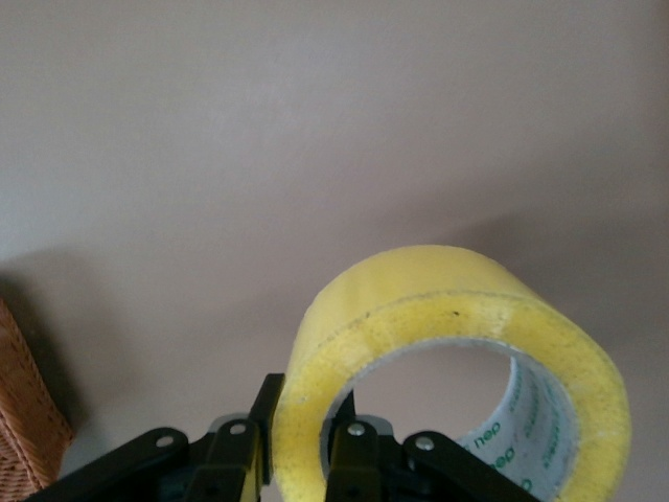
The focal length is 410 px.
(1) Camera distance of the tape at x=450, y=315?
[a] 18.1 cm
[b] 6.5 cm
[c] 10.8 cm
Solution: c
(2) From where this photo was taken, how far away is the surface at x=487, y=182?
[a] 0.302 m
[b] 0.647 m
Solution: a
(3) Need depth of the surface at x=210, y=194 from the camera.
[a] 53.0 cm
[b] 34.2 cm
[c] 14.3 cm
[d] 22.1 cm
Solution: b
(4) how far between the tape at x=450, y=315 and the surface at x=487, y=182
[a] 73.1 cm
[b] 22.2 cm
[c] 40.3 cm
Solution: b
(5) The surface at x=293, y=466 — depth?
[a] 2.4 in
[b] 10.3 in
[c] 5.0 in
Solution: c
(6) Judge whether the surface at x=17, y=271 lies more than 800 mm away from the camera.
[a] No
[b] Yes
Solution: a
